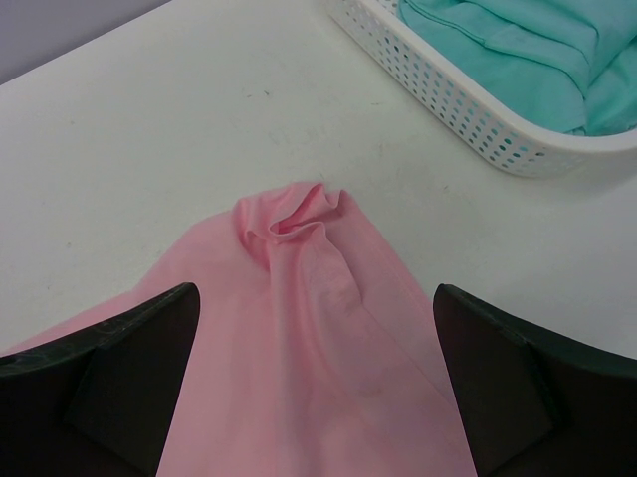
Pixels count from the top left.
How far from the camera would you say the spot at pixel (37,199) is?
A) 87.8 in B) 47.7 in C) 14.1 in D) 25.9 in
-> C
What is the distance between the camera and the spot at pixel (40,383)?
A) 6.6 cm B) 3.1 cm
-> A
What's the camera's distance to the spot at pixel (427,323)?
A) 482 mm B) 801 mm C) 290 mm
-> C
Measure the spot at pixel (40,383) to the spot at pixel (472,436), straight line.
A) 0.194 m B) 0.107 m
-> B
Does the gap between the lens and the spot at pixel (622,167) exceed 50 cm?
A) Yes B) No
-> B
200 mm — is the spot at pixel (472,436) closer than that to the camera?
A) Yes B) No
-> A
